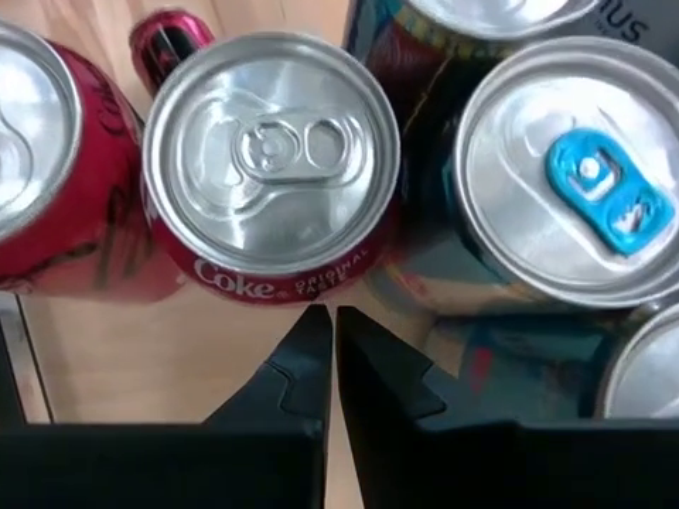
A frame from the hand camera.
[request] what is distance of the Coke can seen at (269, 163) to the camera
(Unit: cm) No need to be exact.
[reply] 9cm
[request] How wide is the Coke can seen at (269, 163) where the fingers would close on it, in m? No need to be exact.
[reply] 0.05m
